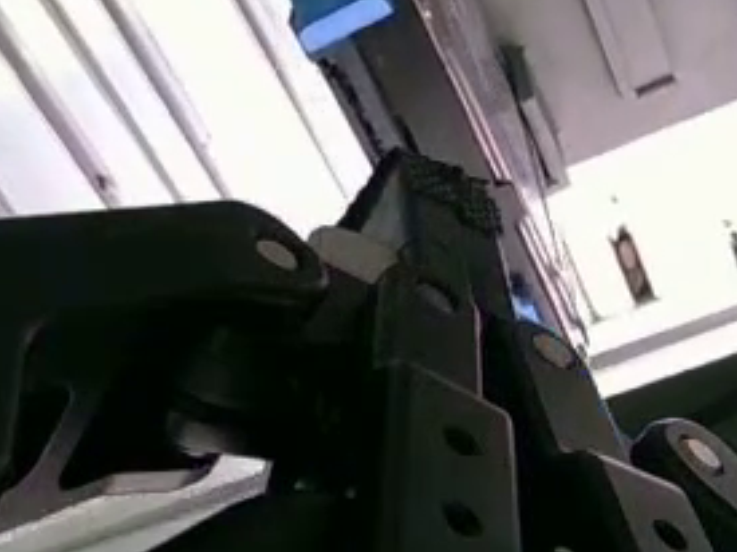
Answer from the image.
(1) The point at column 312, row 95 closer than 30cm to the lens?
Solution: no
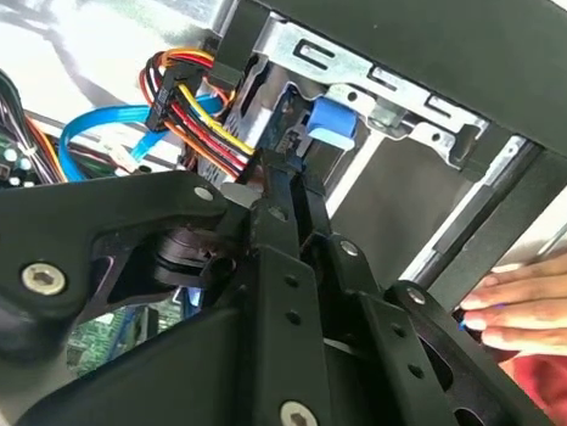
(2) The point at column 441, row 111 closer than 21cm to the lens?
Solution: yes
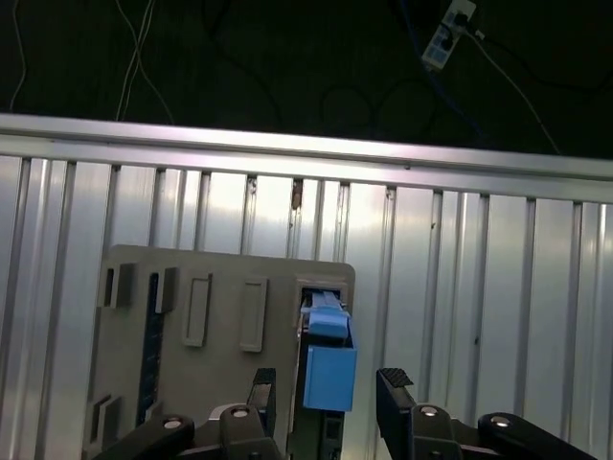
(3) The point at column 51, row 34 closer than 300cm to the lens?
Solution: yes
